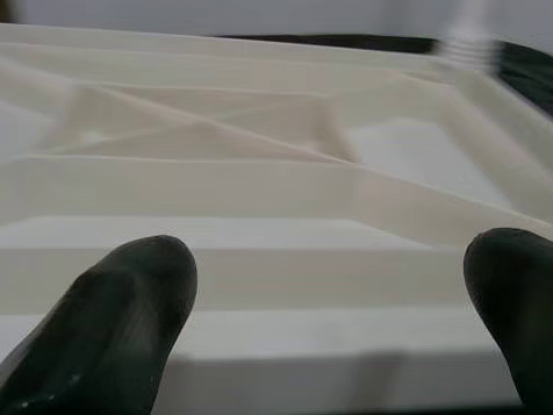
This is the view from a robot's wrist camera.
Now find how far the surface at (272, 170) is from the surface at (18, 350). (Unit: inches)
7 inches
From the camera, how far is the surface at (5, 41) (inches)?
13 inches
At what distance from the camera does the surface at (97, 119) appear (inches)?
11 inches
